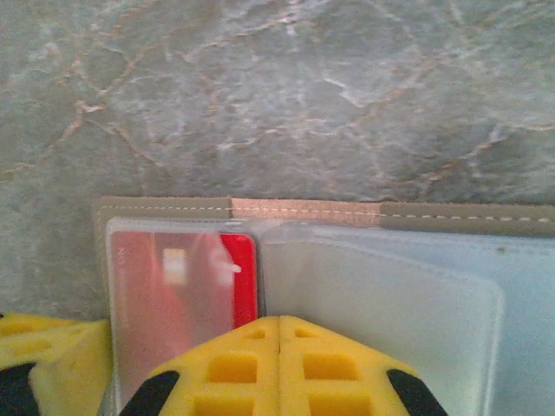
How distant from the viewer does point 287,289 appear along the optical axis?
9.5cm

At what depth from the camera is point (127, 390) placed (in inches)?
4.78

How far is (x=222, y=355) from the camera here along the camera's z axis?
0.070m

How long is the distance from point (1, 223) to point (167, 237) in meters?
0.105

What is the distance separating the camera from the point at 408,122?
0.080 m

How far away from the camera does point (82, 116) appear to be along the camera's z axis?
0.127 m

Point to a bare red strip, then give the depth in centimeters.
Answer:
(241, 276), 9.6 centimeters

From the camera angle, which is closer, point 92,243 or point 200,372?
point 200,372

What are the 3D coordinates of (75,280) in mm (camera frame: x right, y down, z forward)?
(-84, 31, 138)

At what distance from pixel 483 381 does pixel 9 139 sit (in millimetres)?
194

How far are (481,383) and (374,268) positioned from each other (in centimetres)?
3.5

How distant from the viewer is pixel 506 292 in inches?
2.90

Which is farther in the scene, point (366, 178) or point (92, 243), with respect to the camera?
point (92, 243)

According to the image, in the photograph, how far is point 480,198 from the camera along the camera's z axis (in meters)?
0.075

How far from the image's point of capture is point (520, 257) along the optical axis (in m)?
0.072

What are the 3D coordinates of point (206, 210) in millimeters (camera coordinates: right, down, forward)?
(-23, 2, 107)

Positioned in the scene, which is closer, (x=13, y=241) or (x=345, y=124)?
(x=345, y=124)

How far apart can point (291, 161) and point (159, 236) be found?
0.168 feet
